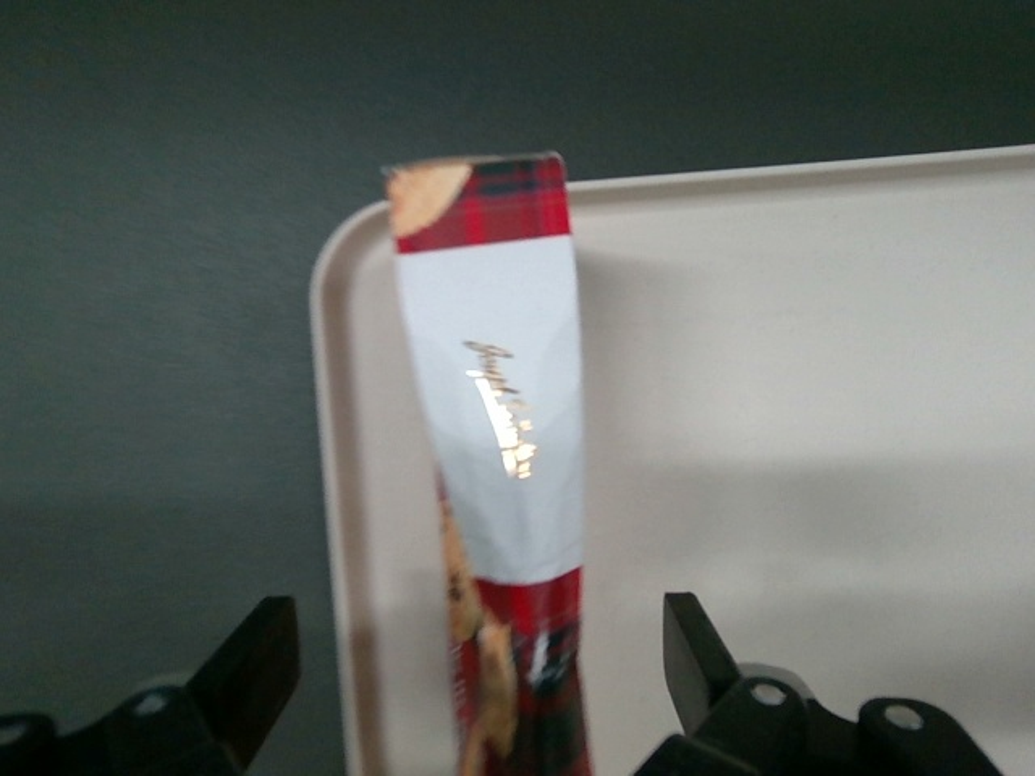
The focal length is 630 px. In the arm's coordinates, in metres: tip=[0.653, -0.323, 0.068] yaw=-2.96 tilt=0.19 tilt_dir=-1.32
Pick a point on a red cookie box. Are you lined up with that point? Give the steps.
Red cookie box: pixel (494, 437)
Spot straight below the gripper: (475, 597)
Error right in the picture ≈ 0.007 m
Error up in the picture ≈ 0.043 m
Picture right, in the arm's axes = (cos(yaw), sin(yaw)) = (cos(-2.96), sin(-2.96)) = (-0.984, -0.181)
Picture up, in the arm's axes = (-sin(yaw), cos(yaw)) = (0.181, -0.984)
Move = error right * picture right + error up * picture up = 0.007 * (-0.984, -0.181) + 0.043 * (0.181, -0.984) = (0.001, -0.044) m
Goal = tip + move = (0.653, -0.323) + (0.001, -0.044) = (0.654, -0.367) m
Length of the move = sqrt(0.001^2 + (-0.044)^2) = 0.044 m
Lined up (within 0.02 m)? 0.044 >= 0.02, so no
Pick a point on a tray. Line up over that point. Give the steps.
Tray: pixel (809, 404)
Spot straight below the gripper: (475, 597)
Error right in the picture ≈ 0.113 m
Error up in the picture ≈ 0.049 m
Picture right, in the arm's axes = (cos(yaw), sin(yaw)) = (cos(-2.96), sin(-2.96)) = (-0.984, -0.181)
Picture up, in the arm's axes = (-sin(yaw), cos(yaw)) = (0.181, -0.984)
Move = error right * picture right + error up * picture up = 0.113 * (-0.984, -0.181) + 0.049 * (0.181, -0.984) = (-0.102, -0.069) m
Goal = tip + move = (0.653, -0.323) + (-0.102, -0.069) = (0.551, -0.392) m
Length of the move = sqrt((-0.102)^2 + (-0.069)^2) = 0.123 m
Lined up before the move (within 0.02 m)? 0.123 >= 0.02, so no
